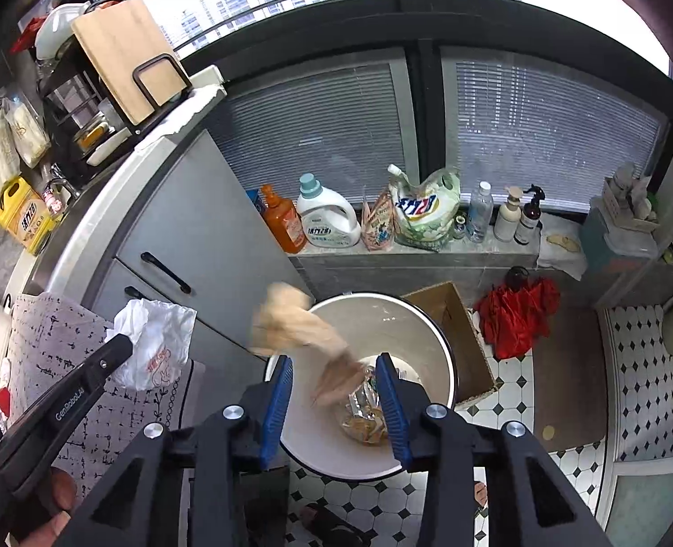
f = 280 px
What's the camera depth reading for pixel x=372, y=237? 0.759m
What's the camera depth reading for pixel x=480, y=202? 0.625m
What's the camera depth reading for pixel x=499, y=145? 0.556m
